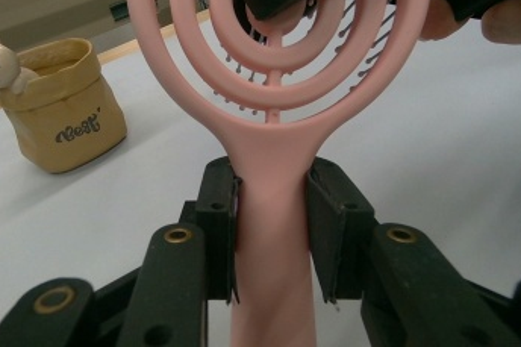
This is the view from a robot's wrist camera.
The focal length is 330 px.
### Which one's further back, the tan pot or the pink hairbrush?
tan pot

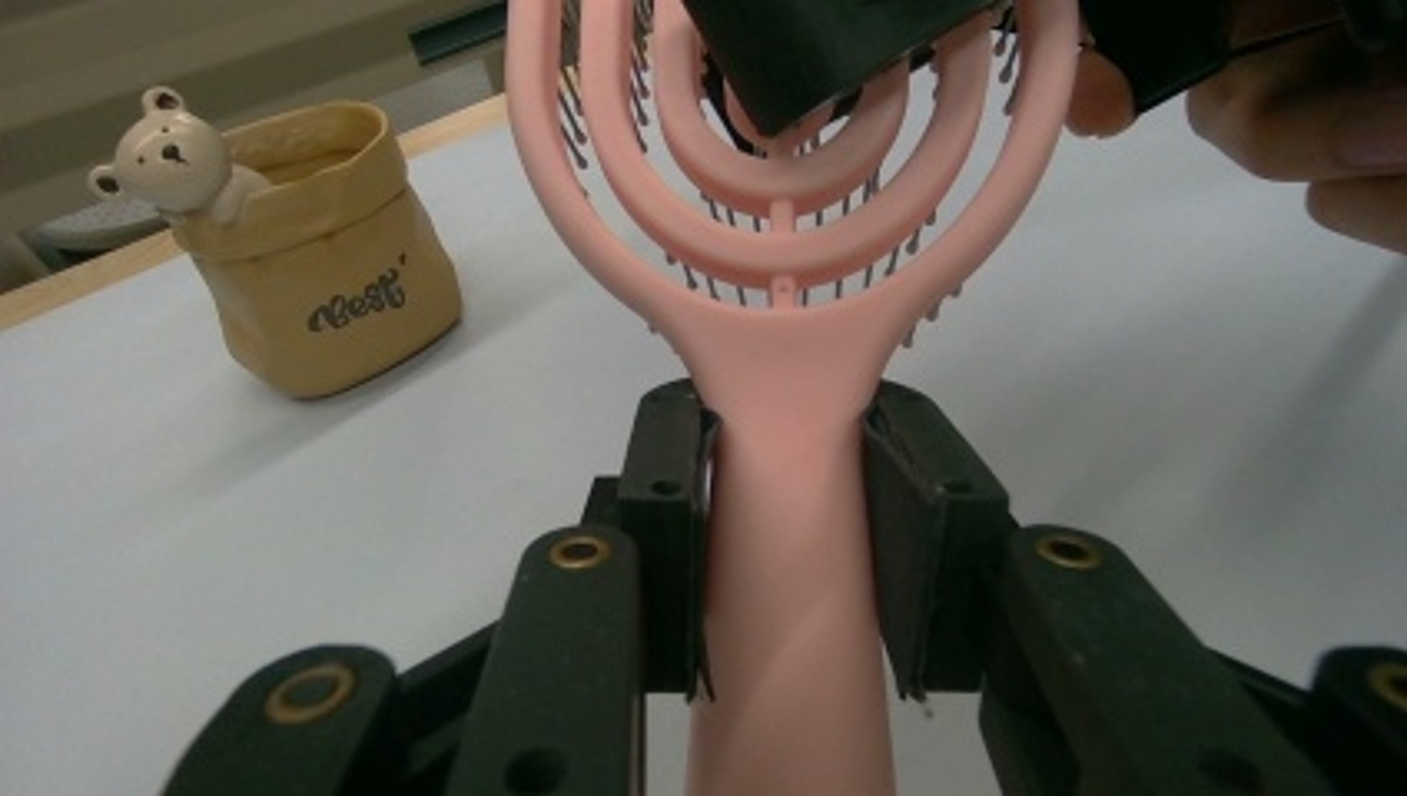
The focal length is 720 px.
### Which one's further back, the tan pot or the pink hairbrush?
tan pot

